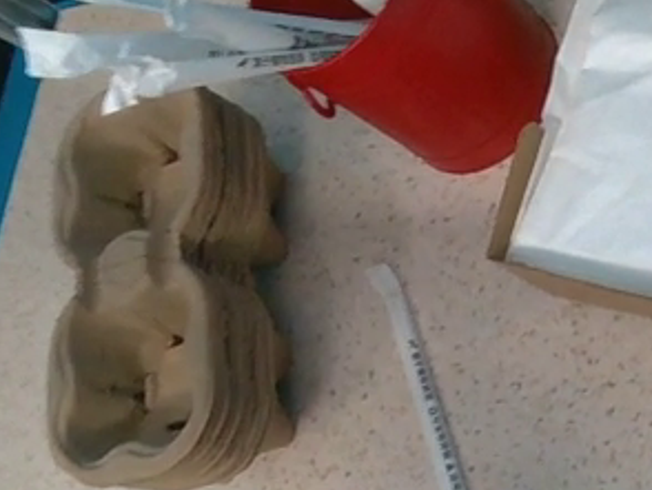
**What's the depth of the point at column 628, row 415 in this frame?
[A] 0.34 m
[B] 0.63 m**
[A] 0.34 m

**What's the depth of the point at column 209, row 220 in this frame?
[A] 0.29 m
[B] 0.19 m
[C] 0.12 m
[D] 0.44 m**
[D] 0.44 m

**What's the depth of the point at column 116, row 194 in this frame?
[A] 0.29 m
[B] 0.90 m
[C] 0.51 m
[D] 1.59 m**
[C] 0.51 m

